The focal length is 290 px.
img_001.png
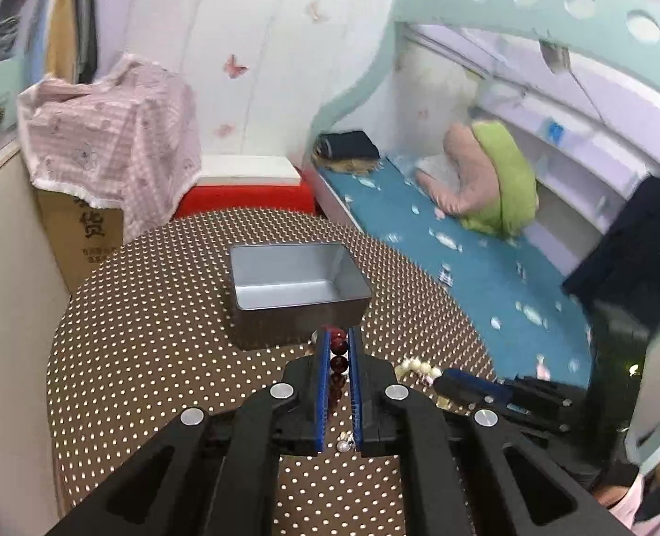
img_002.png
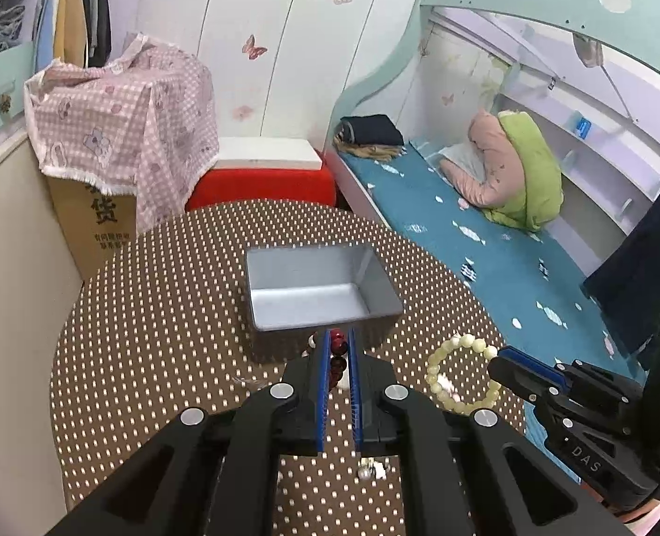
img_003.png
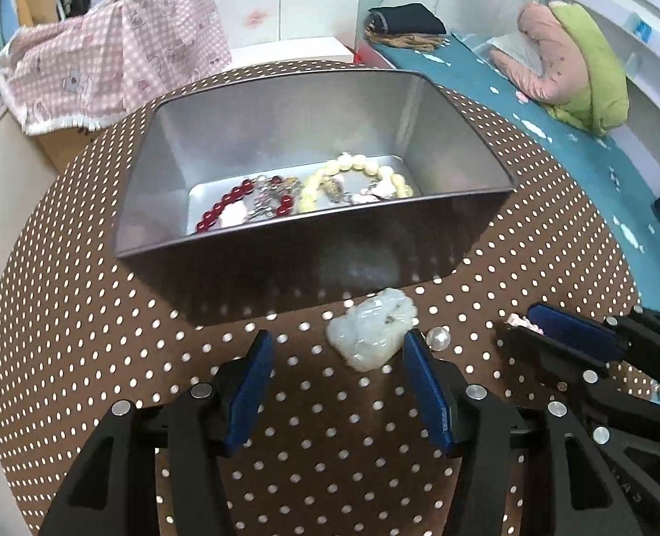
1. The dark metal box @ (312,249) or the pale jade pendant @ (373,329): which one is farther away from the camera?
The pale jade pendant
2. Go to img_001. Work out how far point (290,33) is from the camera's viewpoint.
1.123 meters
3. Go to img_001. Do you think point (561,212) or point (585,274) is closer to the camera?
Point (585,274)
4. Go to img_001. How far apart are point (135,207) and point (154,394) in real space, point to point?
0.678 meters
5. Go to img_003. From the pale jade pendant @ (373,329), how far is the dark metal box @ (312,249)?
0.053 meters
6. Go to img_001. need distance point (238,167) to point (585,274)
1.877 meters
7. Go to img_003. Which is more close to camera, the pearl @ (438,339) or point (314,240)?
Point (314,240)
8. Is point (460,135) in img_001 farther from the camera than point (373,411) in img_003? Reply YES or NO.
YES
